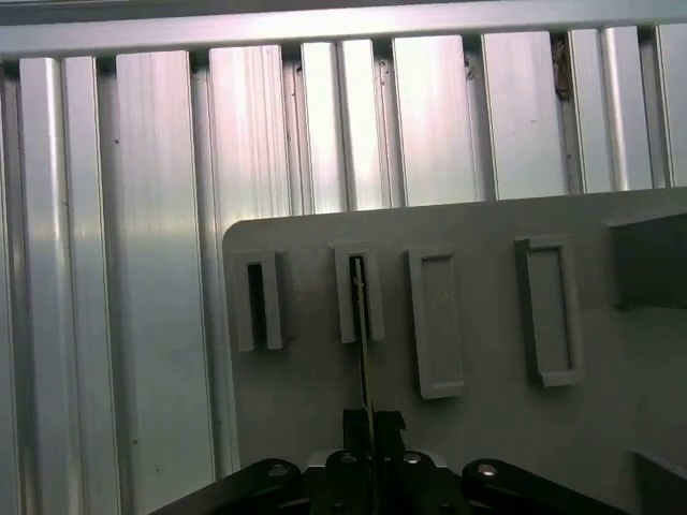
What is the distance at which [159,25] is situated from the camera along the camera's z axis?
182 millimetres

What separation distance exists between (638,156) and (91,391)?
0.256 m

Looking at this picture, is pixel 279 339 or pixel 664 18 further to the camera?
pixel 664 18

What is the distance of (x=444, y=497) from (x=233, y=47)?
0.184 m

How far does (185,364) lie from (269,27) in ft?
0.488

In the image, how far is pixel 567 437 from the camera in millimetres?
172

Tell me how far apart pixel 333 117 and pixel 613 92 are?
12.5 cm

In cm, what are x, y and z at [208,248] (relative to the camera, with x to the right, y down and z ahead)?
(-5.6, -0.7, 18.0)

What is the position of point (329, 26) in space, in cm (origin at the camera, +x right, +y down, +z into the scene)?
(-0.5, -10.4, 18.4)

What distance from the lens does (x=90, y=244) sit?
0.178 m

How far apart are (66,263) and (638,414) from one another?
9.71 inches

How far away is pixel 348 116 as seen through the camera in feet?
0.602

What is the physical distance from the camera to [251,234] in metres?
0.172

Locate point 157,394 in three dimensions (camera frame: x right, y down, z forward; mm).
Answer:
(-77, 54, 176)

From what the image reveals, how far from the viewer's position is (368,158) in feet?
0.599

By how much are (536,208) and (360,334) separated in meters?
0.090

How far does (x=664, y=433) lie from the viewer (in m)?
0.173

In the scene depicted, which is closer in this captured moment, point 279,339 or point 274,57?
point 279,339

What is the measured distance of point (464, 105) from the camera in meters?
0.185

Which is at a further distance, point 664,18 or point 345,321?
point 664,18

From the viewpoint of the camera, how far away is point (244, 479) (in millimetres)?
102
